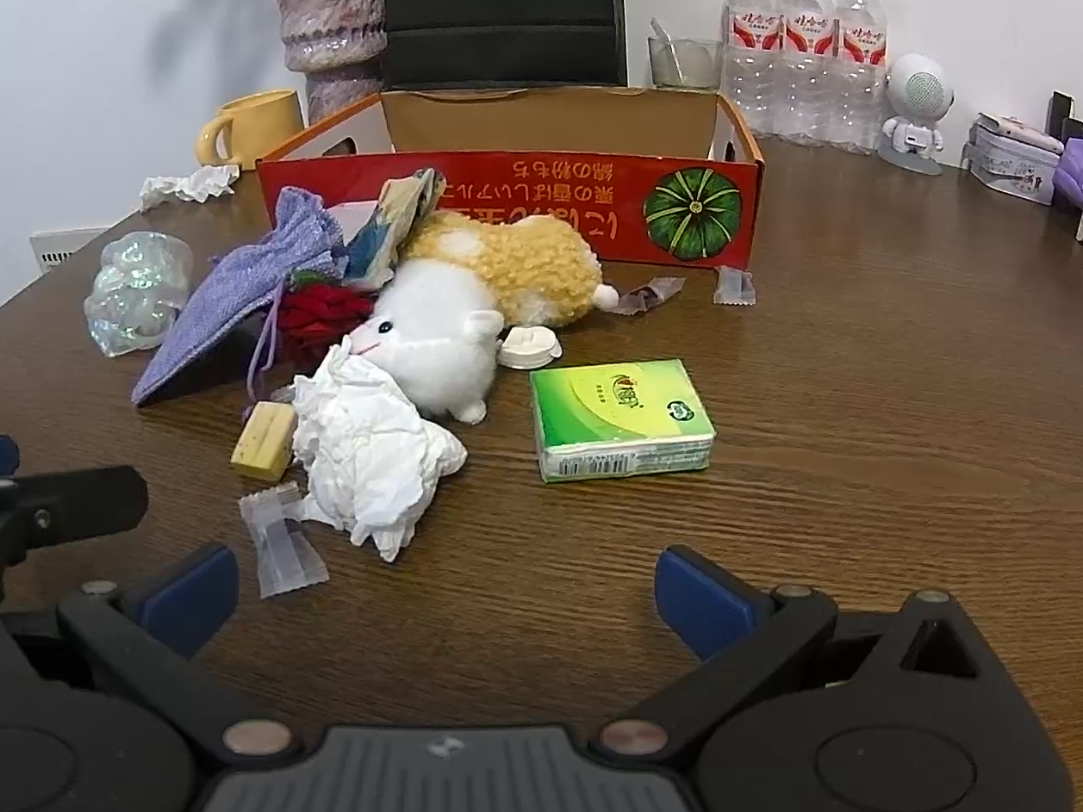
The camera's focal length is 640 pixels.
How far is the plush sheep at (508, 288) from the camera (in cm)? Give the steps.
Physical span ≈ 5.1 cm
Edges: (507, 325), (512, 223)
Span in the image = √((512 − 507)² + (325 − 223)²) = 102 px
Depth = focal length × physical span ÷ span in the image = 640 × 5.1 ÷ 102 = 32.0 cm
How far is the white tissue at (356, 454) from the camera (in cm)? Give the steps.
Physical span ≈ 6.0 cm
Edges: (308, 519), (402, 393)
Span in the image = √((402 − 308)² + (519 − 393)²) = 157 px
Depth = focal length × physical span ÷ span in the image = 640 × 6.0 ÷ 157 = 24.5 cm
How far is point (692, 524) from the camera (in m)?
0.218
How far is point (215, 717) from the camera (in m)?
0.058
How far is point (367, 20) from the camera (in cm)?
64.6
